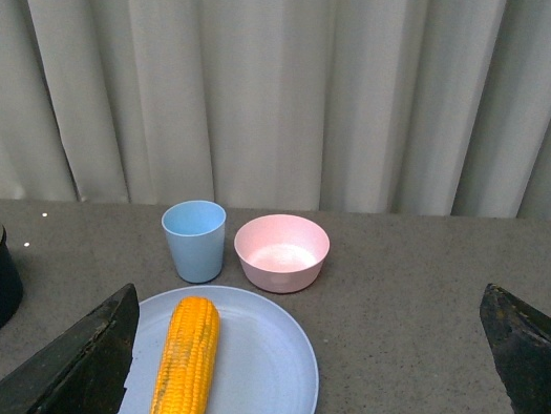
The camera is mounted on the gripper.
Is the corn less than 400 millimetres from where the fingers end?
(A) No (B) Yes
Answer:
B
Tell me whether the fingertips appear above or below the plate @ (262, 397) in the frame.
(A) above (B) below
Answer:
A
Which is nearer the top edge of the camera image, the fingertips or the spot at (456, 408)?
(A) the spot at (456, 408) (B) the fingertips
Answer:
B
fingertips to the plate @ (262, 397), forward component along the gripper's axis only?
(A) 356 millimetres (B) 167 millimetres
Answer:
B
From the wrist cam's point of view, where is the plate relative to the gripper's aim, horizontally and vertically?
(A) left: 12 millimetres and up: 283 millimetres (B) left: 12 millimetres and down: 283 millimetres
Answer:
B
